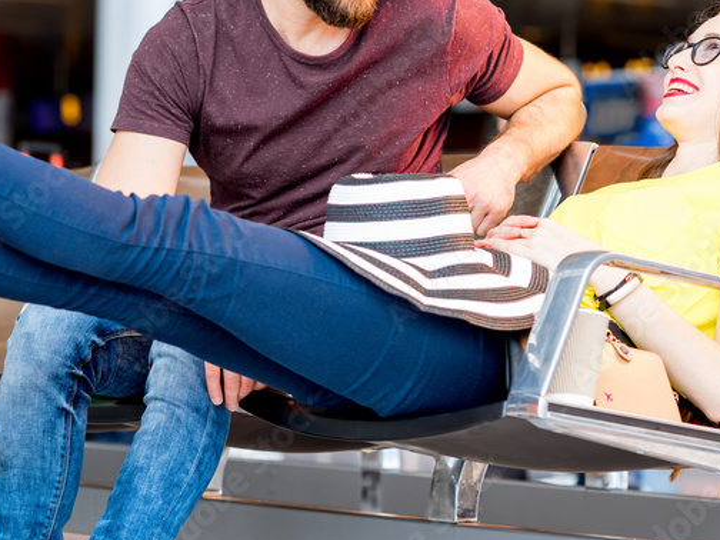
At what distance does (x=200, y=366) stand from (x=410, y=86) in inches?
21.9

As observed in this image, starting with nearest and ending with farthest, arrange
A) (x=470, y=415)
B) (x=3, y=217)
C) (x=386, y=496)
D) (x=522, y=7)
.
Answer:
(x=3, y=217) → (x=470, y=415) → (x=386, y=496) → (x=522, y=7)

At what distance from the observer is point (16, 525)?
1.90m

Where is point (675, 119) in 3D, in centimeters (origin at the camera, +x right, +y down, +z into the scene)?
(42, -20, 213)

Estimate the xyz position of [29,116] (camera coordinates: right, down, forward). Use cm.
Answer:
(-393, -183, 1893)

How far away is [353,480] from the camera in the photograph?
8.96 feet

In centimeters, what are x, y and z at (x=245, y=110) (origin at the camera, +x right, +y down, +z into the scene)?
(-16, -22, 217)

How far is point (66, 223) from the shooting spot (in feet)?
4.80

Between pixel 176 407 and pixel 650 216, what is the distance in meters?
0.63

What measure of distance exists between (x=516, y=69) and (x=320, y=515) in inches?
27.8

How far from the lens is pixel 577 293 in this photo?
157 cm

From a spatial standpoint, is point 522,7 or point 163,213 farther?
point 522,7

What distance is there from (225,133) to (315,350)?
62 centimetres

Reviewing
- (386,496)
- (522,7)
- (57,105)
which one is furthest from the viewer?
(57,105)

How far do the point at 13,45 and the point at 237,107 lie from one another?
15.6 metres

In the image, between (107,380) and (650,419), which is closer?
(650,419)

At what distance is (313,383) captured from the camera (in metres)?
1.79

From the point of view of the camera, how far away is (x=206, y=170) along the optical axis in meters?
2.27

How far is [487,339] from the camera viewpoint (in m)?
1.75

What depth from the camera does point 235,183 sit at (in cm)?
222

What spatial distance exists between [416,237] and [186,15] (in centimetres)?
69

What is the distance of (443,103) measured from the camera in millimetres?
2264

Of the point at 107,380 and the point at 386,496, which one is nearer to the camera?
the point at 107,380
